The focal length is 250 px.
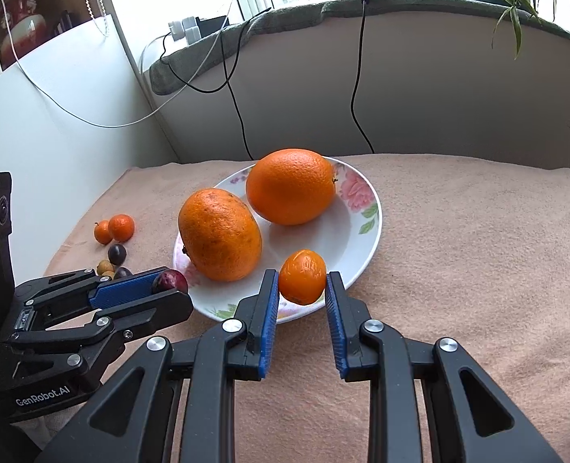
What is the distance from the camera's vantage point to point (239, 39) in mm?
314

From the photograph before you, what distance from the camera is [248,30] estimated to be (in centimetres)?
29.8

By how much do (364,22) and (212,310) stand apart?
387mm

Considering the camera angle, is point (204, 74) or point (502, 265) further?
point (204, 74)

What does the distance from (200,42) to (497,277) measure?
21.48 inches

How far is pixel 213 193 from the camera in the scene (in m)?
0.169

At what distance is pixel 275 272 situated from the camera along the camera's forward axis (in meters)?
0.119

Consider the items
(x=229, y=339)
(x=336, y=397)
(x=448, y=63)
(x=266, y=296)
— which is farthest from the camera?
(x=448, y=63)

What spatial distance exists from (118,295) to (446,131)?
17.89 inches

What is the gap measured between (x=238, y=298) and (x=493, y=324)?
182 millimetres

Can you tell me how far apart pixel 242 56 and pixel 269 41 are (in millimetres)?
58

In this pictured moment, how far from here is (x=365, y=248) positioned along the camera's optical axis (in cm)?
16.0

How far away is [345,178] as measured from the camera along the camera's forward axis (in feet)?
0.696

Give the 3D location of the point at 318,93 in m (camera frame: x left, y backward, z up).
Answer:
(-0.052, -0.354, 0.221)

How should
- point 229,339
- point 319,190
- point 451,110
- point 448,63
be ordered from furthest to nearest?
point 451,110 → point 448,63 → point 319,190 → point 229,339

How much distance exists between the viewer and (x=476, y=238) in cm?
16.0

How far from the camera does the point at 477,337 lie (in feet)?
0.379

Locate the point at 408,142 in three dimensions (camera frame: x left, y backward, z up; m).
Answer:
(-0.205, -0.360, 0.147)

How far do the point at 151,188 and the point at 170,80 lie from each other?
0.254m

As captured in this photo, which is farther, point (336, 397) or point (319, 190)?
point (319, 190)

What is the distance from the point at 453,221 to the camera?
17.8 cm

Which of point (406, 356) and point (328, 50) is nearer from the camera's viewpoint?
point (406, 356)

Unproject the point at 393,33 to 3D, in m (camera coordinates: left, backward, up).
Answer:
(-0.147, -0.242, 0.273)
